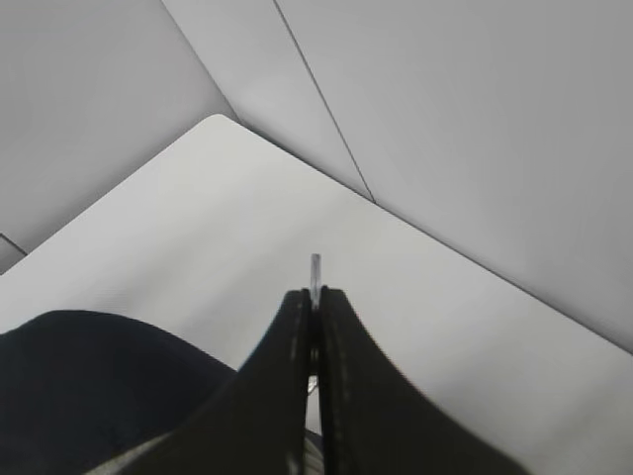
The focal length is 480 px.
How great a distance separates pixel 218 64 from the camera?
65.7 cm

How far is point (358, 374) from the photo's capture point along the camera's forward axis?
8.0 cm

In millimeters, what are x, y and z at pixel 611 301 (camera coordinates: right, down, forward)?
(152, 43, 255)

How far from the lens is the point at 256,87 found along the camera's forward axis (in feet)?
1.832

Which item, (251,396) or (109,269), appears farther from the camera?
(109,269)

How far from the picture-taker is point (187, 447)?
0.060m

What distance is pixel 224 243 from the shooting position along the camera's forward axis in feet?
1.704

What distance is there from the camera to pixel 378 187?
429 mm

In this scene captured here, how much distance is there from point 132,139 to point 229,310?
1.425 ft

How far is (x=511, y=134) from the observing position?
0.226 metres

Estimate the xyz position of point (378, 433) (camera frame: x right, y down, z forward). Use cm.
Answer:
(0.8, 2.8, 6.4)

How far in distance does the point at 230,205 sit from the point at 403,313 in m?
0.283

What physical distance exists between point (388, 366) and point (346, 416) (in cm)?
1.6

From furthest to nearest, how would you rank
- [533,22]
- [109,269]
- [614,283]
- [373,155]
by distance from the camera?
[109,269] > [373,155] > [614,283] > [533,22]

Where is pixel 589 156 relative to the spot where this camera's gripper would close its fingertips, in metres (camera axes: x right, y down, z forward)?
(0.110, -0.050, 0.075)

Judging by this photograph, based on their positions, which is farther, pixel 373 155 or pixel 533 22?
pixel 373 155

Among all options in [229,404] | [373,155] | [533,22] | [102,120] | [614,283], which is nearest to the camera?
[229,404]

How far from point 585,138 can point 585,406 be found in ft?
0.500

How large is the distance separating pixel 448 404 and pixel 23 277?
2.048ft

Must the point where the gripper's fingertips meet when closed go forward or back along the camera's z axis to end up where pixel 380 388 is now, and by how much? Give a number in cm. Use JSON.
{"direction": "back", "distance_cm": 4.5}

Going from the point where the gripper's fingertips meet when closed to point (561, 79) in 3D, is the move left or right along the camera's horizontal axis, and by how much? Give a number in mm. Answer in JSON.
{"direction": "right", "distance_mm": 91}

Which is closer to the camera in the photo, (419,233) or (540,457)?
(540,457)

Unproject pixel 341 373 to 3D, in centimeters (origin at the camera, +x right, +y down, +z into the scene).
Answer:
(0.4, 2.6, 8.1)

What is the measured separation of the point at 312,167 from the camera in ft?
1.788

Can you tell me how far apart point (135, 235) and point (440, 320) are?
16.99 inches

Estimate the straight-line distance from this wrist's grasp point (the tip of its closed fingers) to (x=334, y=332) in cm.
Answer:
2.8

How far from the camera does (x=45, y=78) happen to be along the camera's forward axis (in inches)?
25.89
